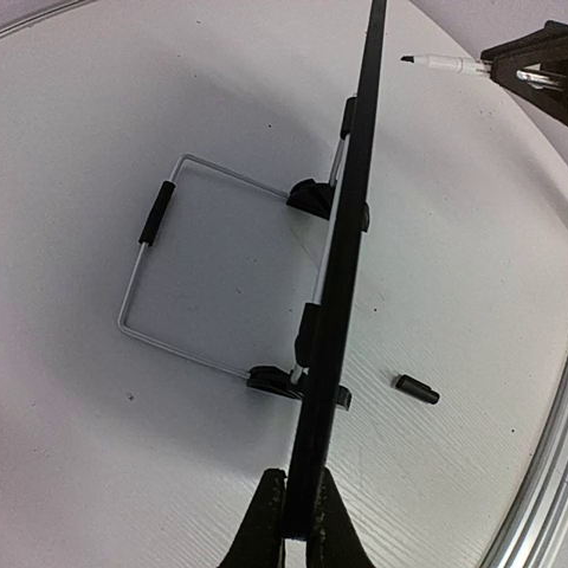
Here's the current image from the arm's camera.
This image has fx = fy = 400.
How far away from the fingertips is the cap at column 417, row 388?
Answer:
9.9 inches.
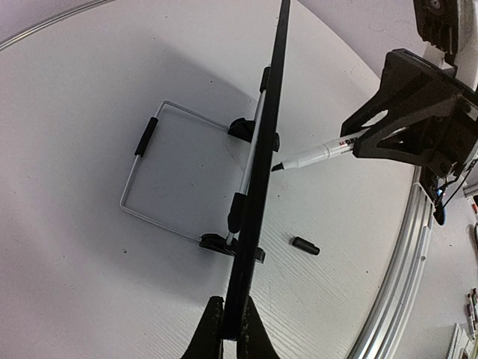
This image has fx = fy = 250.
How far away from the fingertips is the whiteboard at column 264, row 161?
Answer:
2.3 inches.
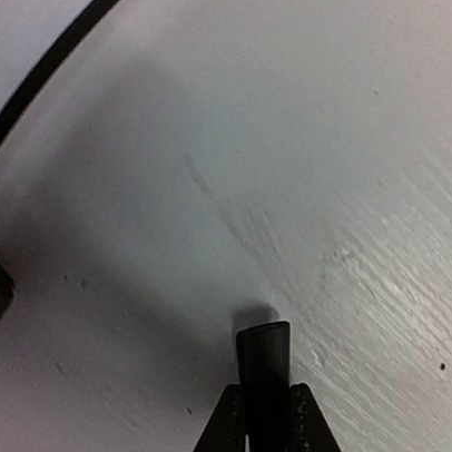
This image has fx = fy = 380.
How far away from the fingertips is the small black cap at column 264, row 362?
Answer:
0.4 inches.
